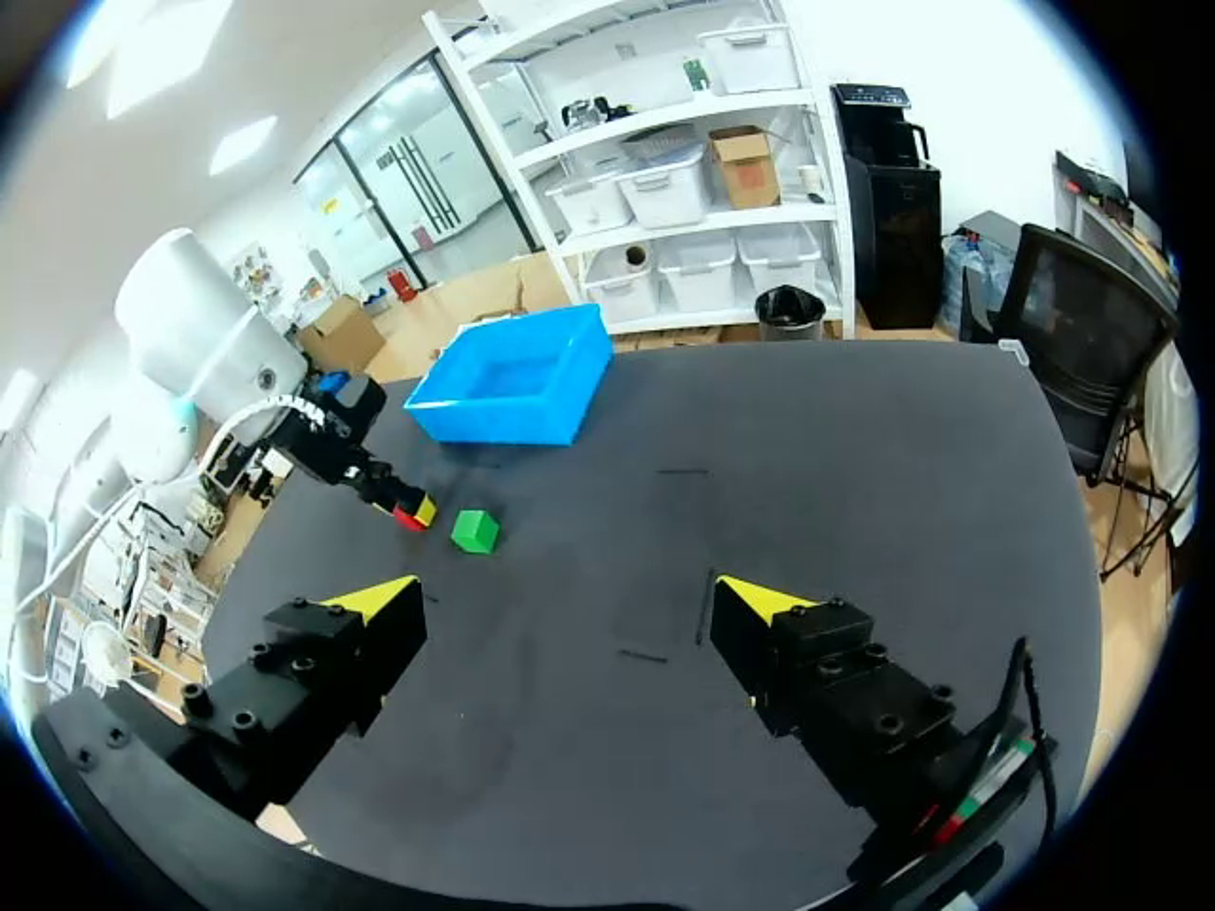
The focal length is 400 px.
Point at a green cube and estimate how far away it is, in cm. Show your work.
Position in the image: (475, 530)
Endpoints: (450, 532), (500, 532)
Span in the image = 500 - 450 = 50 px
Physical span ~ 4.7 cm
Depth = focal length * physical span / span in the image = 400 * 4.7 / 50 = 37.6 cm
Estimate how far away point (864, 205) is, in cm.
101.3
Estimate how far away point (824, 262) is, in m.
1.321
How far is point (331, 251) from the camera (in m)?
3.486
